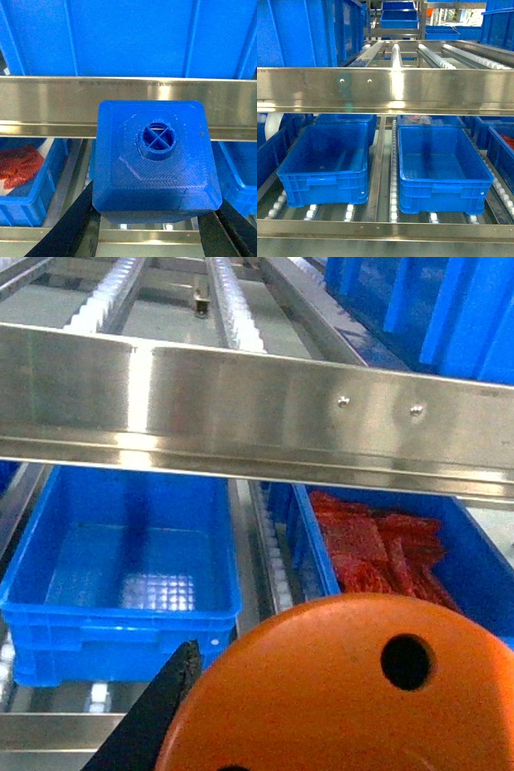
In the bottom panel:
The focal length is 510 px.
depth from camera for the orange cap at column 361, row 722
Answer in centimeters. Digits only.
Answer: 6.7
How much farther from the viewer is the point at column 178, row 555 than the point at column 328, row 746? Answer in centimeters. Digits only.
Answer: 96.2
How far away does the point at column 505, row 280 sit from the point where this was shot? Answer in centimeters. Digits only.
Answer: 35.9
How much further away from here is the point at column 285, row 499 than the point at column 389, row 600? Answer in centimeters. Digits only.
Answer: 103.5
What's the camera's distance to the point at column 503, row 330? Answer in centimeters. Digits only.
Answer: 36.2
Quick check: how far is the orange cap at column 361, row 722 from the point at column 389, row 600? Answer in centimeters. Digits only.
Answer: 1.7
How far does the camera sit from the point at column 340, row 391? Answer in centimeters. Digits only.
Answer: 34.9
